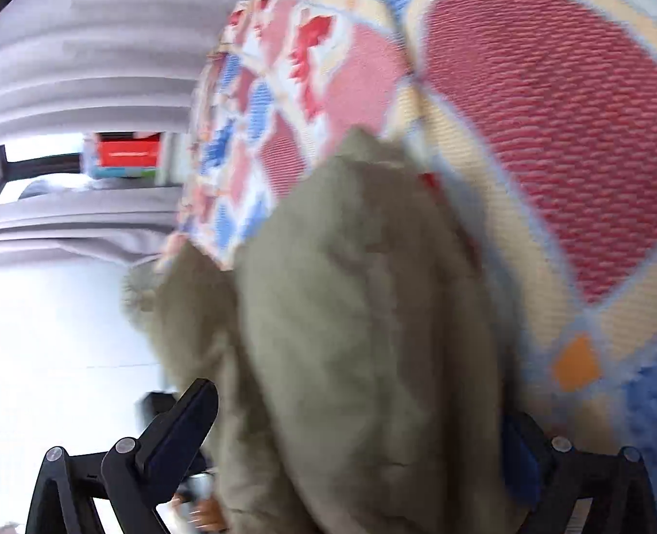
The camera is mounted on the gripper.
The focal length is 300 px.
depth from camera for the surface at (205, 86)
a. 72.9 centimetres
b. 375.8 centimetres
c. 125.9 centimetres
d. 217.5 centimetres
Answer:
a
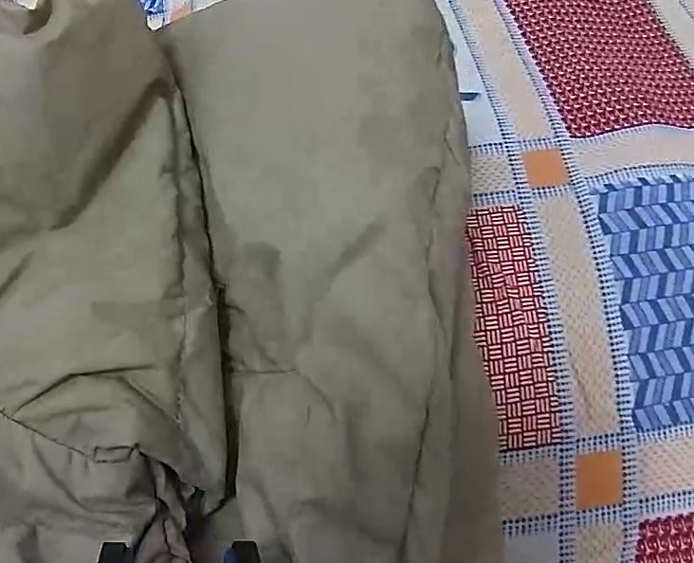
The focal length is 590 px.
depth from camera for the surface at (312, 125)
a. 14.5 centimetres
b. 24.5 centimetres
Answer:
a
